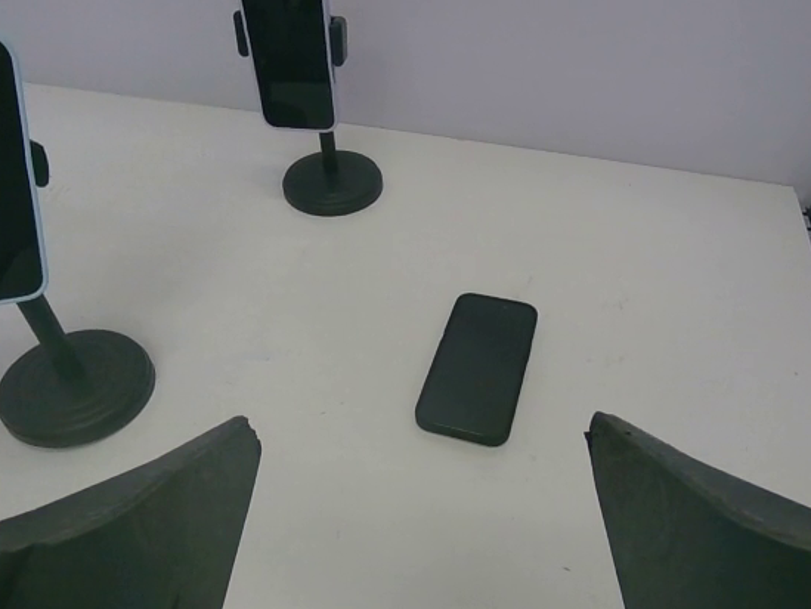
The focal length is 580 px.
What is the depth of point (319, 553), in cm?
38.5
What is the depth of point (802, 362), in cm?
49.5
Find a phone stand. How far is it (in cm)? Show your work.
Position in the image: (80, 385)
Edges: (37, 445), (94, 329)
Size in pixels = √((94 − 37)² + (445 − 329)²) = 129 px
Physical size ≈ 10.7 cm
Distance from the camera = focal length × physical size / size in pixels = 580 × 10.7 / 129 = 48.1 cm
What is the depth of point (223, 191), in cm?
65.3
